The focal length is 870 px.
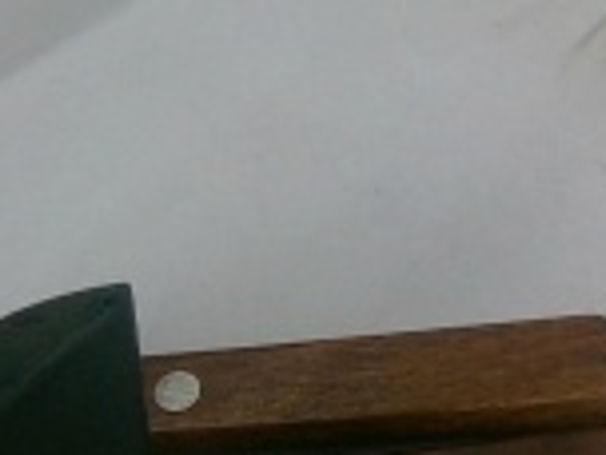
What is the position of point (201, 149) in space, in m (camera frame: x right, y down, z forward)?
(-0.017, -0.014, 0.161)

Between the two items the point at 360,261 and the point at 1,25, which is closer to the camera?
the point at 360,261

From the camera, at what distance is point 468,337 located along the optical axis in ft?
0.394

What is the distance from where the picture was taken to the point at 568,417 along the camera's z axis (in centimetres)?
11.3

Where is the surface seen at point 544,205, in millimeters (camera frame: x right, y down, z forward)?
(43, -4, 148)

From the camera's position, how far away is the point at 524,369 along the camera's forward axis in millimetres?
116

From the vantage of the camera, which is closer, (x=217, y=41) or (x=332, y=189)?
(x=332, y=189)

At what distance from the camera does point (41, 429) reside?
2.86 inches

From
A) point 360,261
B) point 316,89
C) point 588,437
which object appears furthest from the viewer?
point 316,89

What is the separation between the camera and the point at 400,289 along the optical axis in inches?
5.52

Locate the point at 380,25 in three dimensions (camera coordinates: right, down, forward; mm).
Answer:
(16, -41, 178)

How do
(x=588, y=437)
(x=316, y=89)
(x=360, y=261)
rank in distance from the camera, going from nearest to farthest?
(x=588, y=437)
(x=360, y=261)
(x=316, y=89)

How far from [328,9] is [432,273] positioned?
6.8 centimetres

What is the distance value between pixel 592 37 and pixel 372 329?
0.272ft

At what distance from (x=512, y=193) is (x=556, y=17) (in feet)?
0.164

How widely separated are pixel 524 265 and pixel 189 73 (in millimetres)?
74

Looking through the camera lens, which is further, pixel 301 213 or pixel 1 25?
pixel 1 25

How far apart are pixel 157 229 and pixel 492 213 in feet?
0.184

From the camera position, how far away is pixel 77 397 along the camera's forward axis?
7.8 cm

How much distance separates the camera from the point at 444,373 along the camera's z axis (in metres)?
0.117

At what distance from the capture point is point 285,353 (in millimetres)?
122

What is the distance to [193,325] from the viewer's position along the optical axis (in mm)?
139
